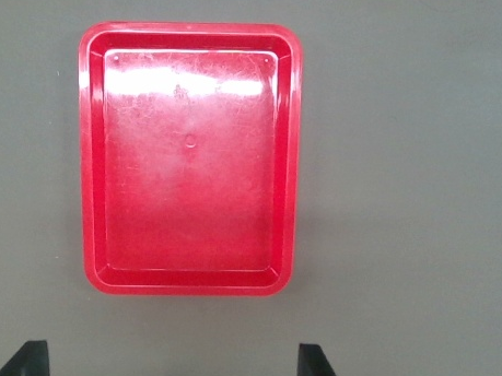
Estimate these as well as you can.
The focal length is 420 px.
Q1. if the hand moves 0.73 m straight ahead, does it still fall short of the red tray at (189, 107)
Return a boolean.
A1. false

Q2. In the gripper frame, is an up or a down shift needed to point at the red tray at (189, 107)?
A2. up

